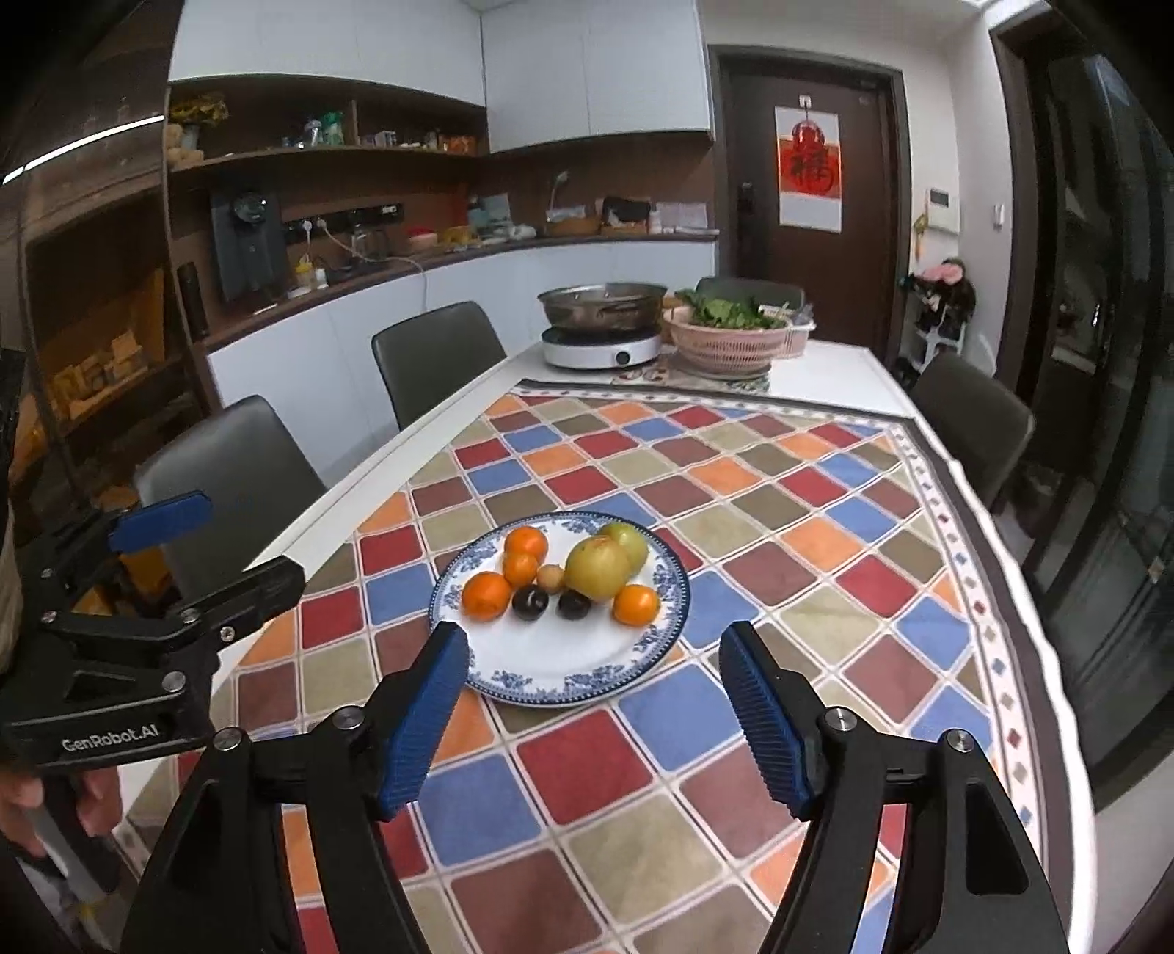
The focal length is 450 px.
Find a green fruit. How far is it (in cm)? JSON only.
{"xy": [625, 534], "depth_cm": 37.4}
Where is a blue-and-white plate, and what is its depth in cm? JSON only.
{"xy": [552, 660], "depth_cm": 32.5}
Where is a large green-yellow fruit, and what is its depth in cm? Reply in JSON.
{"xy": [596, 571], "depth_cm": 33.0}
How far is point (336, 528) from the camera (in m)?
0.488
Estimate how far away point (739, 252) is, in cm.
199.0
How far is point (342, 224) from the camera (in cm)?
127.7
